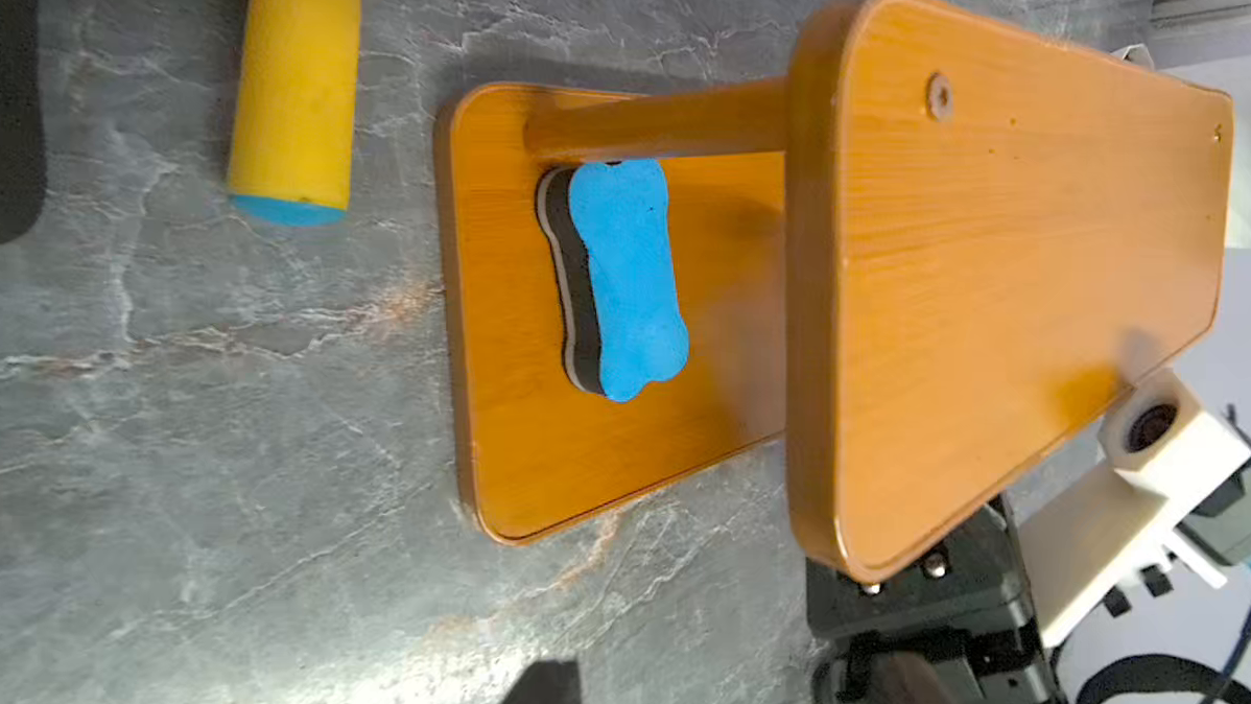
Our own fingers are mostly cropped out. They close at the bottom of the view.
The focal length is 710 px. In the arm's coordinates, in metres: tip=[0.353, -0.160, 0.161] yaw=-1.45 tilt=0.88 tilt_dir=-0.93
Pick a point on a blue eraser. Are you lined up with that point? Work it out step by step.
Blue eraser: pixel (604, 204)
Going straight down, the gripper lands at: (336, 466)
Gap right in the image ≈ 0.069 m
Gap up in the image ≈ 0.068 m
Image right, in the arm's axes = (cos(yaw), sin(yaw)) = (cos(-1.45), sin(-1.45)) = (0.121, -0.993)
Image up, in the arm's axes = (-sin(yaw), cos(yaw)) = (0.993, 0.121)
Move = gap right · image right + gap up · image up = 0.069 · (0.121, -0.993) + 0.068 · (0.993, 0.121) = (0.076, -0.060) m
New position = tip + move = (0.353, -0.160) + (0.076, -0.060) = (0.429, -0.220) m
Length of the move = √(0.076² + (-0.060)²) = 0.097 m
Lined up (within 0.02 m)? 0.097 ≥ 0.02, so no
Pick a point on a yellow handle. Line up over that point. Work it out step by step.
Yellow handle: pixel (304, 12)
Going straight down, the gripper lands at: (336, 466)
Gap right in the image ≈ -0.010 m
Gap up in the image ≈ 0.107 m
Image right, in the arm's axes = (cos(yaw), sin(yaw)) = (cos(-1.45), sin(-1.45)) = (0.121, -0.993)
Image up, in the arm's axes = (-sin(yaw), cos(yaw)) = (0.993, 0.121)
Move = gap right · image right + gap up · image up = -0.010 · (0.121, -0.993) + 0.107 · (0.993, 0.121) = (0.105, 0.023) m
New position = tip + move = (0.353, -0.160) + (0.105, 0.023) = (0.458, -0.137) m
Length of the move = √(0.105² + 0.023²) = 0.107 m
Lined up already (within 0.02 m)? 0.107 ≥ 0.02, so no
